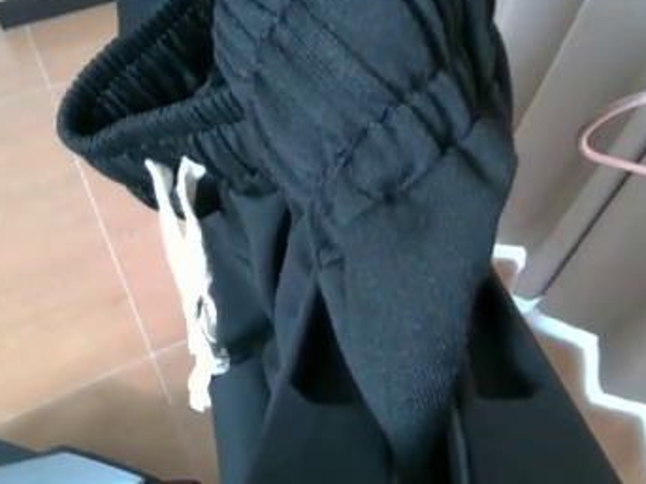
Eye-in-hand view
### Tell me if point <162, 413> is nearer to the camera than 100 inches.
Yes.

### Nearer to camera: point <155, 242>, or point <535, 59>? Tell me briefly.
Point <535, 59>, by the look of it.

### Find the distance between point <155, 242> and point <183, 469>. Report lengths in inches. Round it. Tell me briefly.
They're about 19 inches apart.

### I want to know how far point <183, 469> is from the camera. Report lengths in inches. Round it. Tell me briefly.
Somewhere near 44 inches.

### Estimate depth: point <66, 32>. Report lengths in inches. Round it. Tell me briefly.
I'd say 66 inches.

